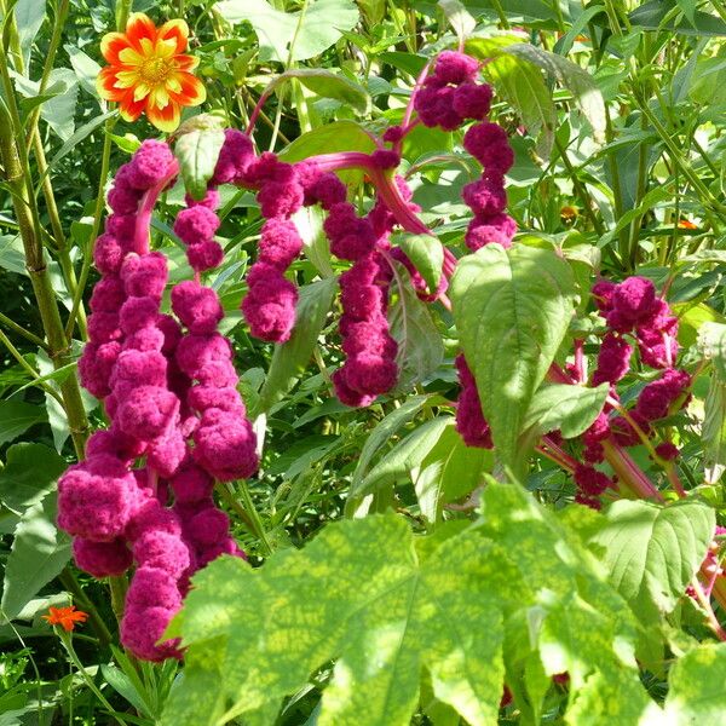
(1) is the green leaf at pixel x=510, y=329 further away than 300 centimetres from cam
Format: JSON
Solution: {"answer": false}
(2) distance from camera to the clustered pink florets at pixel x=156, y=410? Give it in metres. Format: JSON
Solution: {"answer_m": 1.457}
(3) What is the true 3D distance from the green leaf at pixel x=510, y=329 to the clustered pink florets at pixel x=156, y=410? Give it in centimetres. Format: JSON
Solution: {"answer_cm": 27.4}
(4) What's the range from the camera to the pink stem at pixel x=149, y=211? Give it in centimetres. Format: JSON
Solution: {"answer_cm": 155.5}
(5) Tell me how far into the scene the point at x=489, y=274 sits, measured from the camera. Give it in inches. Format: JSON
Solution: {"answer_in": 60.1}
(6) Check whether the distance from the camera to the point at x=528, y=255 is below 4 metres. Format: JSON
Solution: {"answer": true}
